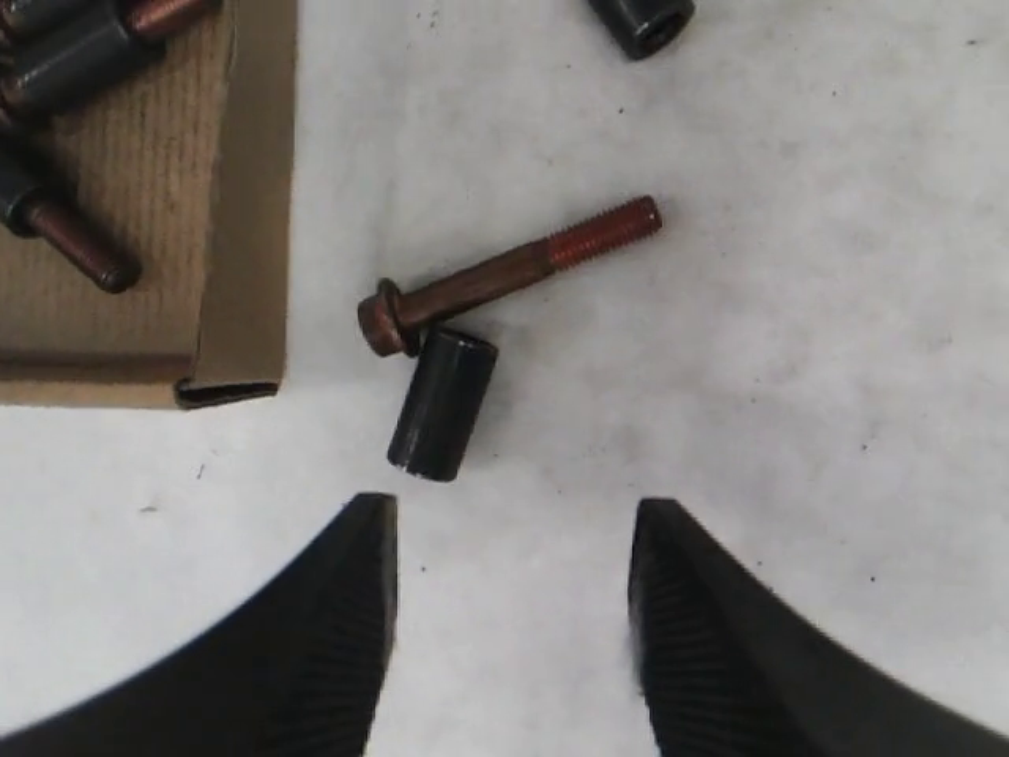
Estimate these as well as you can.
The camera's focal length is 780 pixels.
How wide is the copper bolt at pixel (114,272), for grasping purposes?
0.4 inches

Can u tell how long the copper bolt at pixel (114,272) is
1.3 inches

